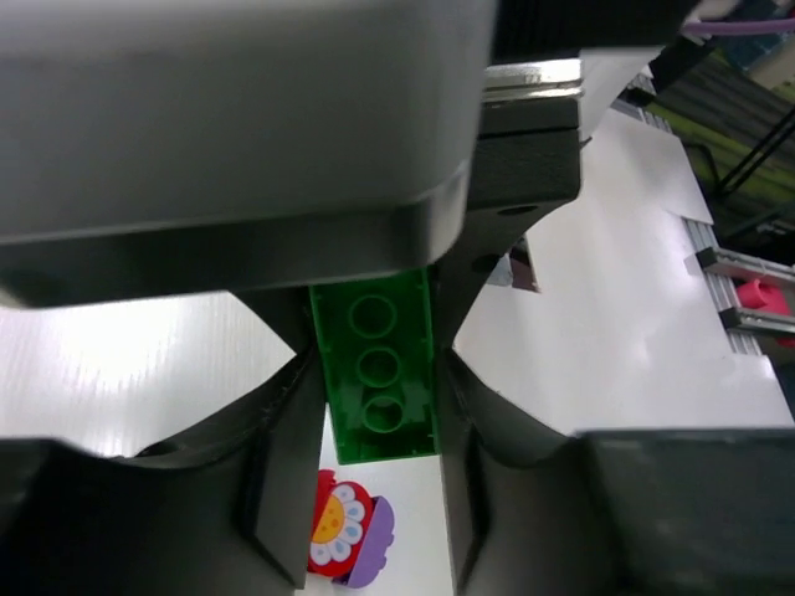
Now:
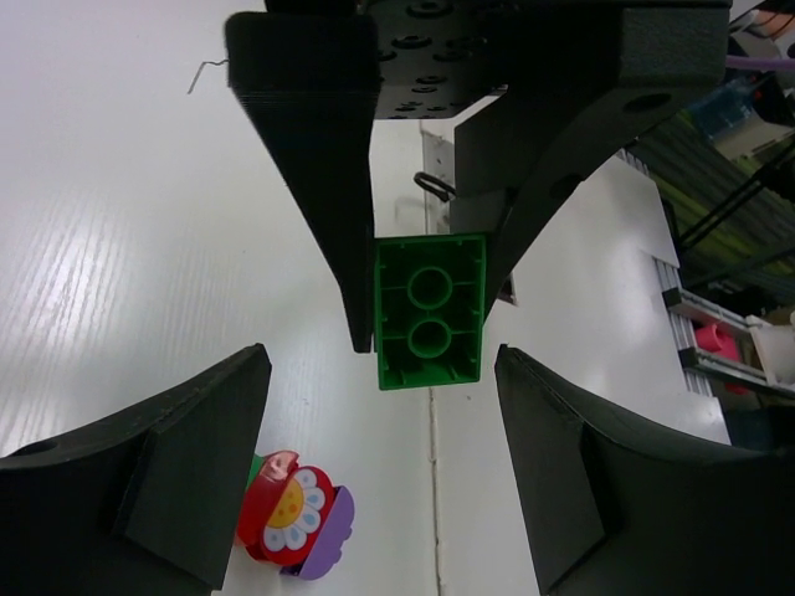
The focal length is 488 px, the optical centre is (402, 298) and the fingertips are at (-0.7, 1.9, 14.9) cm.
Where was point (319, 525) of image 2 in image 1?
[362, 536]
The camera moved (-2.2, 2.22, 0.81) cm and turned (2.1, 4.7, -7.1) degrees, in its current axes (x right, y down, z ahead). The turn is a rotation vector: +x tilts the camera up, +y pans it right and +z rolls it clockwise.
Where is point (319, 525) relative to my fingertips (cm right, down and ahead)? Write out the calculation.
Same point in image 1: (362, 536)
Lens distortion: small
Without the rotation = (362, 536) rotated by (-2.1, -4.7, 7.1) degrees = (289, 552)
Parallax in x = 289 - 319 = -30 px
Pixels from centre = 289 - 402 = -113 px
Depth = (focal length * move right - pixels from centre * move ahead) / parallax = (488 * (-2.2) - (-113) * 0.81) / (-30) = (-1073.6 - (-91.53)) / (-30) = -982.07 / (-30) = 32.7 cm
Right of the camera = (x - centre x) * depth / focal length = (319 - 402) * 32.7 / 488 = -5.6 cm
Down from the camera = (y - centre y) * depth / focal length = (525 - 298) * 32.7 / 488 = 15.2 cm
From the fingertips = (right, down, depth) - fingertips = (-5.6, 15.2, 32.7) - (-0.7, 1.9, 14.9) = (-4.9, 13.3, 17.8) cm
Is that point where the fingertips would close? no
